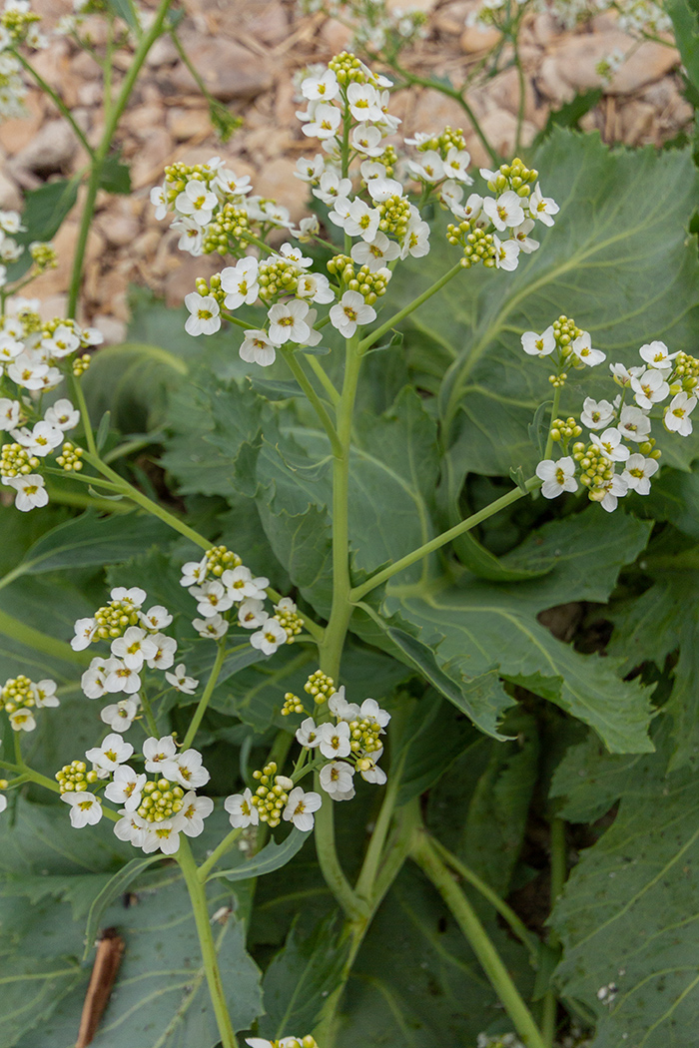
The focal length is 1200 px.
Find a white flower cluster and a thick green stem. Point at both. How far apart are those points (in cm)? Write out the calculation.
White flower cluster: pixel (140, 792), depth ≈ 51.4 cm
Thick green stem: pixel (442, 540), depth ≈ 54.1 cm
Difference in the image plane ≈ 17.1 cm
Depth difference = 54.1 − 51.4 = 2.7 cm
Straight-line distance = √(difference in the image plane² + depth difference²) = √(17.1² + 2.7²) = 17.3 cm
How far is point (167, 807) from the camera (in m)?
0.513
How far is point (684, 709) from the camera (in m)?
0.704
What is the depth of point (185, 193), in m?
0.524
